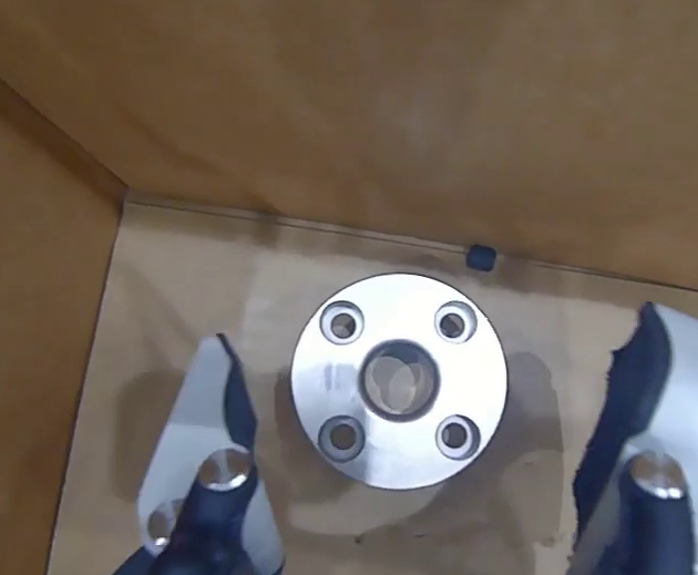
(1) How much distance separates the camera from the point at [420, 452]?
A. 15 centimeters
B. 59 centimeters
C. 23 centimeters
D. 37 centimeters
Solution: A
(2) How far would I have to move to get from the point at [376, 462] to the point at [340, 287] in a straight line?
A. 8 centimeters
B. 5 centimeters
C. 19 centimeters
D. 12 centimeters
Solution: B
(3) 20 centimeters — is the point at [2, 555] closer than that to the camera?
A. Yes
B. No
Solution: A
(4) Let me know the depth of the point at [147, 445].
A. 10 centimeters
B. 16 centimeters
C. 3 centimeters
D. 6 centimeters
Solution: B
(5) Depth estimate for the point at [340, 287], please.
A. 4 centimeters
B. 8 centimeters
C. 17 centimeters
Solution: C
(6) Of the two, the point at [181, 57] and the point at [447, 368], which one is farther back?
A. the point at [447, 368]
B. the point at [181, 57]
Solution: A
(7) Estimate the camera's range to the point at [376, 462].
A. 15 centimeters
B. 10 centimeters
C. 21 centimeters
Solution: A
